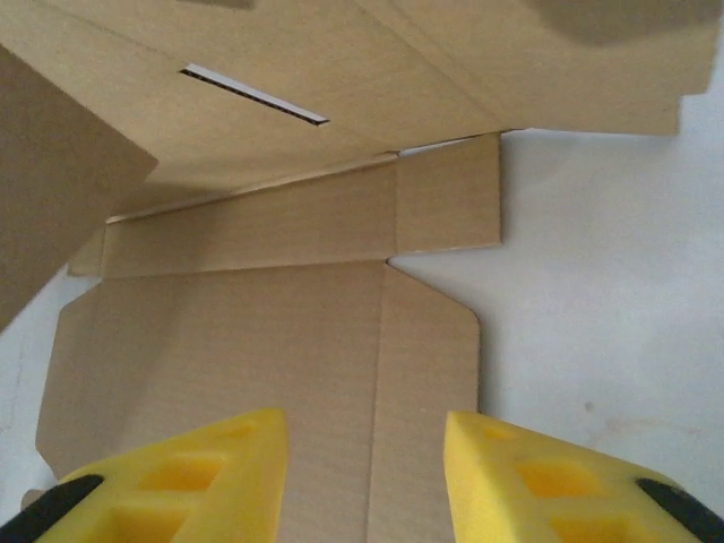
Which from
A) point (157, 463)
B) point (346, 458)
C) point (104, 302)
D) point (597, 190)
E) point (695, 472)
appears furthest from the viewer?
point (104, 302)

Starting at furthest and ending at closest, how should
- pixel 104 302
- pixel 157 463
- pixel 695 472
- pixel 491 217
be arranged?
1. pixel 104 302
2. pixel 491 217
3. pixel 695 472
4. pixel 157 463

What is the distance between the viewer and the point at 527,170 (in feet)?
0.560

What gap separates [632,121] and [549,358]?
0.081 meters

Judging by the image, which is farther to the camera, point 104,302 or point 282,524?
point 104,302

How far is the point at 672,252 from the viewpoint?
139 mm

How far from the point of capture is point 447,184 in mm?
189

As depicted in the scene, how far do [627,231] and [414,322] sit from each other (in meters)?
0.085

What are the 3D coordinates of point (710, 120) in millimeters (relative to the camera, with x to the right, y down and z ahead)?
(111, -48, 139)

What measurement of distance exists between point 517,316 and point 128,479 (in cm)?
13.7

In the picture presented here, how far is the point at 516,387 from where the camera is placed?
160 mm

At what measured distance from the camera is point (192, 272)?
28.5 cm

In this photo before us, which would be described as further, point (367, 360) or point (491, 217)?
point (367, 360)

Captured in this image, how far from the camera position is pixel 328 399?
0.207m

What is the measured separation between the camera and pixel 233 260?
0.864 feet

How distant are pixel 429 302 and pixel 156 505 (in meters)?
0.141

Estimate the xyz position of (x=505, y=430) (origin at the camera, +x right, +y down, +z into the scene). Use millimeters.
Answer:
(26, 28, 79)

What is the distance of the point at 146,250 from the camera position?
32.2 centimetres

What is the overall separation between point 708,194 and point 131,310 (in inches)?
13.13

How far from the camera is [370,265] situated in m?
0.205

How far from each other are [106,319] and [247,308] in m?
0.161

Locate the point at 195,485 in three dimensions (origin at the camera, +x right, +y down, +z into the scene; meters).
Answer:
(-0.026, 0.034, 0.070)

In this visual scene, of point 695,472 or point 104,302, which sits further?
point 104,302
